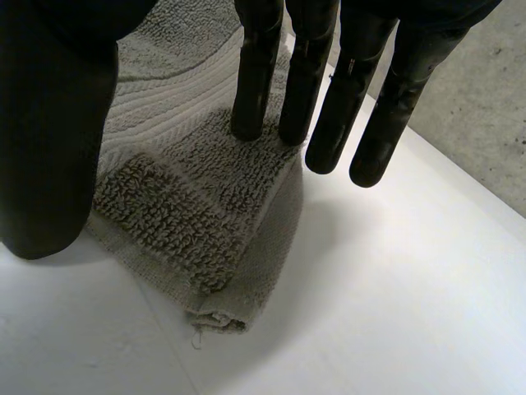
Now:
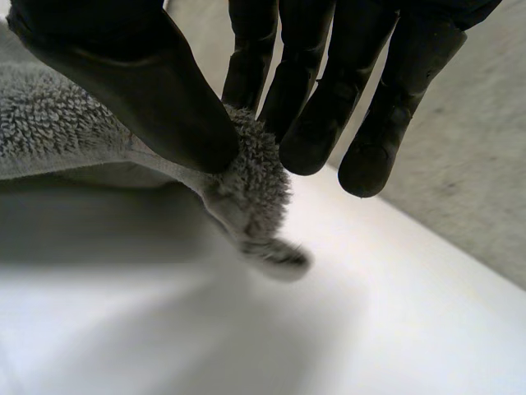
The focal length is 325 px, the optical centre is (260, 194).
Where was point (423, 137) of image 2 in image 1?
[505, 84]
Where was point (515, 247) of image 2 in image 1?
out of view
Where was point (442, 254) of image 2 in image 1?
[498, 214]
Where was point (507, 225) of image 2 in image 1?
out of view
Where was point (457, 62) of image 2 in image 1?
out of view
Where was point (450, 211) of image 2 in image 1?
[516, 172]
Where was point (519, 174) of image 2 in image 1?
out of view
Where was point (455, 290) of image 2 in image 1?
[510, 249]
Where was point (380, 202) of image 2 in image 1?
[437, 152]
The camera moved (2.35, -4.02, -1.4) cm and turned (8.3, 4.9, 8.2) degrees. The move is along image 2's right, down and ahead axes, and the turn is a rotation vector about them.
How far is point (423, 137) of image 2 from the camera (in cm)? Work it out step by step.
Same point in image 1: (505, 84)
Lens distortion: small
With the camera's turn undone = (505, 84) rotated by (-8.3, -4.9, -8.2) degrees = (442, 110)
Shift in y = 110 − 137 = -27 px
Pixels from centre = 110 − 194 = -84 px
Depth = (focal length × move down − pixels from centre × move ahead) / shift = (325 × (-4.02) − (-84) × (-1.4)) / (-27) = (-1306.5 − 117.6) / (-27) = -1424.1 / (-27) = 52.7 cm
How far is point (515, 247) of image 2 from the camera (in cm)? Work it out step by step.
Same point in image 1: out of view, so can't triangulate
Depth by eye ≈ 46.5 cm
